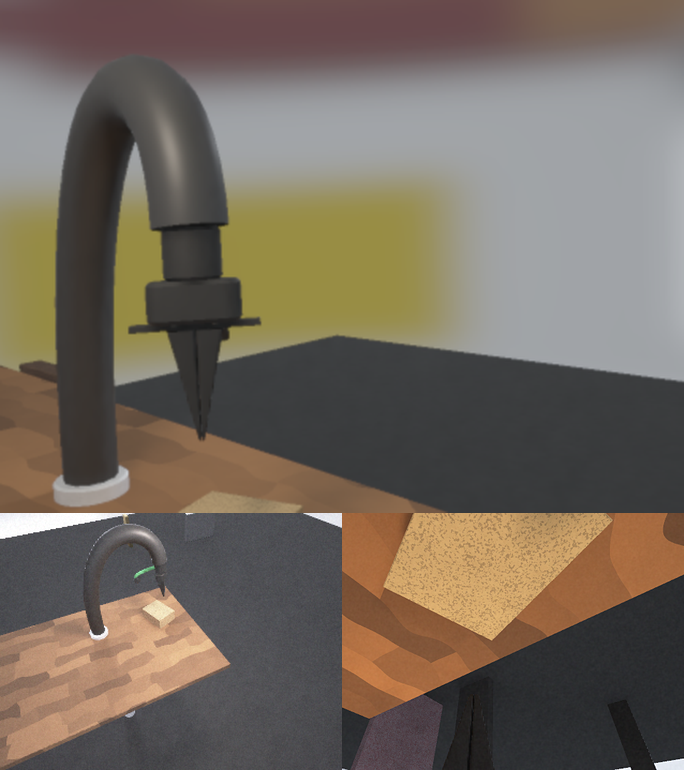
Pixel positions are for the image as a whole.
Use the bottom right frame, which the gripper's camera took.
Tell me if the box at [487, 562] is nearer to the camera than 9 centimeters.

No

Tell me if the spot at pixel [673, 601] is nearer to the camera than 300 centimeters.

Yes

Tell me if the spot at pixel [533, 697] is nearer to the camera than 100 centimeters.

No

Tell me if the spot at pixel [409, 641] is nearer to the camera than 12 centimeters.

No

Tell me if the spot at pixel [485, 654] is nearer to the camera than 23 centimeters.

No

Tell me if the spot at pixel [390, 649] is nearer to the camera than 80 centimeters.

Yes

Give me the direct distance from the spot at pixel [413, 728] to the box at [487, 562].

Approx. 203.2 centimeters

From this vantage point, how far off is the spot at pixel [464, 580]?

Approx. 18.0 centimeters

